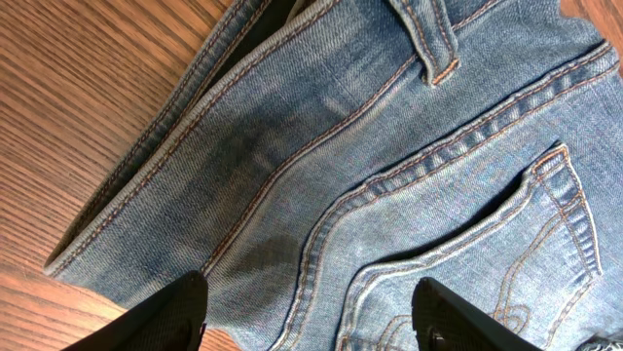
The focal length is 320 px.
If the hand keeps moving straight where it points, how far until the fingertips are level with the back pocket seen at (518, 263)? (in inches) Approximately 1.8 in.
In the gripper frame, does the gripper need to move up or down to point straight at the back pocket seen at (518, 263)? Down.
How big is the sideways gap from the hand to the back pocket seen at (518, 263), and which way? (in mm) Right 100 mm.
